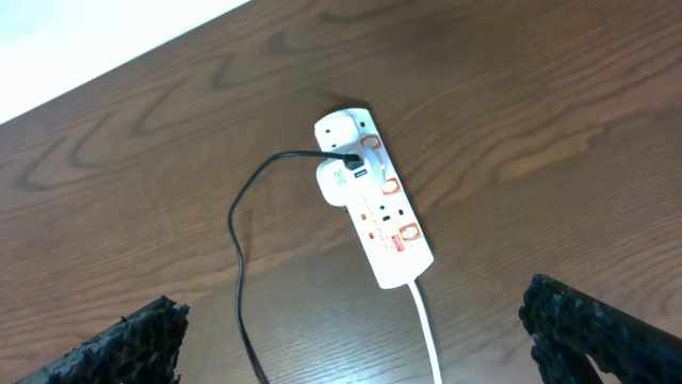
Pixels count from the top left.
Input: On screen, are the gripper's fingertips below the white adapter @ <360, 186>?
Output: Yes.
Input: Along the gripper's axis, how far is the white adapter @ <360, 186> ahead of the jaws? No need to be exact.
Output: 0.26 meters in the pointing direction.
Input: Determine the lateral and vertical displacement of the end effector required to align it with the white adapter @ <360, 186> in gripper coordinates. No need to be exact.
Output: The alignment correction needed for the white adapter @ <360, 186> in the gripper's own frame is 0.02 meters to the right and 0.07 meters down.
